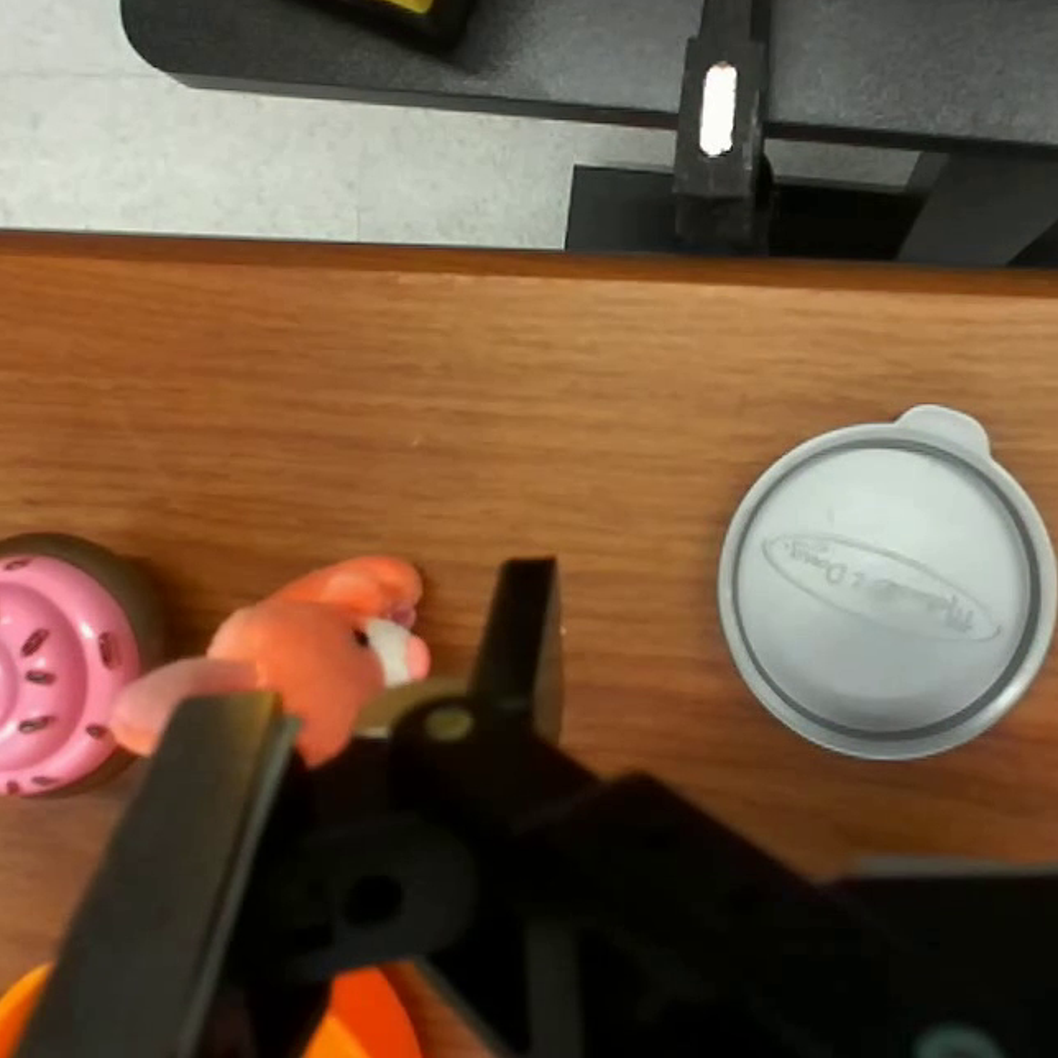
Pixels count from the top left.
Q1. Out of the rabbit toy and the counter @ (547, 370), which one is the farther away?
A1. the counter

Q2. Is the lid's width under 3 centimetres?
A2. no

